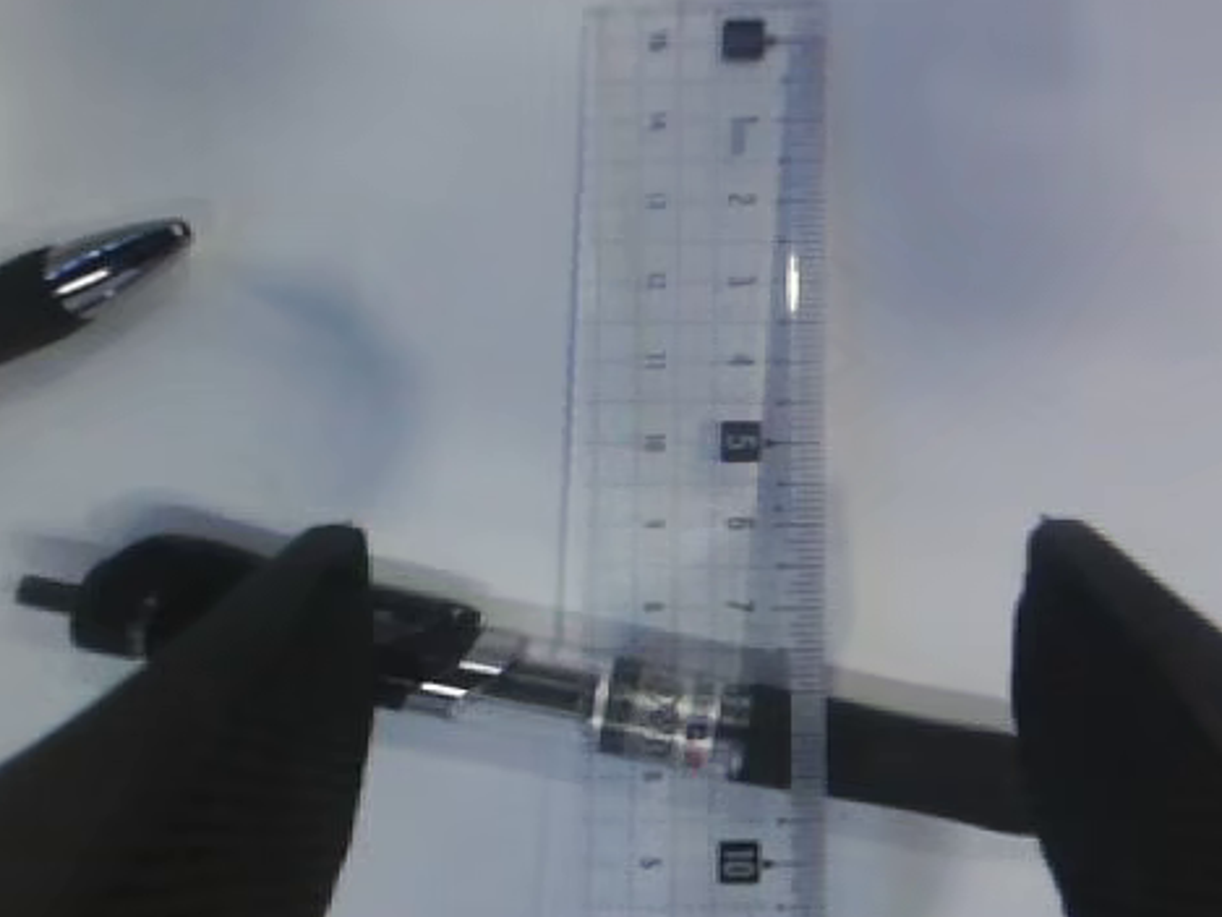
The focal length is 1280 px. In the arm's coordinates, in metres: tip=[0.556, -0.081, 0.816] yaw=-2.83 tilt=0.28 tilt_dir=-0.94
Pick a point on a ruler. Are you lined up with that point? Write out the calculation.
Ruler: pixel (693, 534)
Going straight down, the gripper lands at: (717, 492)
Error right in the picture ≈ -0.003 m
Error up in the picture ≈ -0.005 m
Picture right, in the arm's axes = (cos(yaw), sin(yaw)) = (cos(-2.83), sin(-2.83)) = (-0.952, -0.307)
Picture up, in the arm's axes = (-sin(yaw), cos(yaw)) = (0.307, -0.952)
Move = error right × picture right + error up × picture up = -0.003 × (-0.952, -0.307) + (-0.005) × (0.307, -0.952) = (0.001, 0.006) m
Target = tip + move = (0.556, -0.081) + (0.001, 0.006) = (0.557, -0.075) m
Length of the move = √(0.001² + 0.006²) = 0.006 m
Lined up (within 0.02 m)? 0.006 < 0.02, so yes
